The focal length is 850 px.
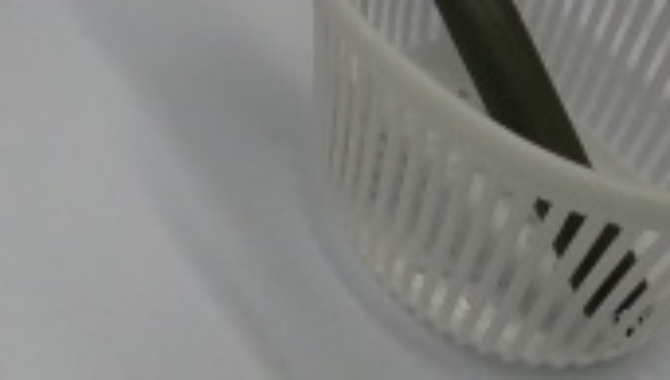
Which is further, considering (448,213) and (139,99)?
(139,99)

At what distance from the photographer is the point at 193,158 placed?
0.281 metres

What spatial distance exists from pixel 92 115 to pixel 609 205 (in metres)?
0.183

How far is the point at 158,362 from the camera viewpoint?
238mm

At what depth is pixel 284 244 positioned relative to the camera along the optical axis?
10.38 inches

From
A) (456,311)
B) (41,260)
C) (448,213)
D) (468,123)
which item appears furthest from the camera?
(41,260)

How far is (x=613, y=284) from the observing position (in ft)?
0.680

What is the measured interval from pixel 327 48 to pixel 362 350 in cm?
8.7

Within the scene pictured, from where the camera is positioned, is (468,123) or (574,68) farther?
(574,68)

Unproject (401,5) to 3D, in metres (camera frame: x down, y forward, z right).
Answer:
(-0.058, 0.276, 0.021)

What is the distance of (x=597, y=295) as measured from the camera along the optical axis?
207 millimetres

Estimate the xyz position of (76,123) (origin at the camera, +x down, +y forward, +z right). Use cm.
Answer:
(-2.3, 28.7, -8.9)

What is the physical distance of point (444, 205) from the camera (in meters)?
0.201

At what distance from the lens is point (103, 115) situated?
28.9cm

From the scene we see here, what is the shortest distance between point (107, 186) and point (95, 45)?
6.4 centimetres

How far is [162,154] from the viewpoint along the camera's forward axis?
28.1 centimetres

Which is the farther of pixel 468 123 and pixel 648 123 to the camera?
pixel 648 123

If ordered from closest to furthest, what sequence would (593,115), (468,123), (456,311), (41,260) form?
(468,123), (456,311), (41,260), (593,115)

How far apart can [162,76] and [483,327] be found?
146 mm

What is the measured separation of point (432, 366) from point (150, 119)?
0.413ft

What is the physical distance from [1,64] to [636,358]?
23.1 centimetres

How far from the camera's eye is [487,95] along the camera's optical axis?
0.217 meters

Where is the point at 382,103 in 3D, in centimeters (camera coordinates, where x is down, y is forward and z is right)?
(-1.9, 19.5, 1.0)
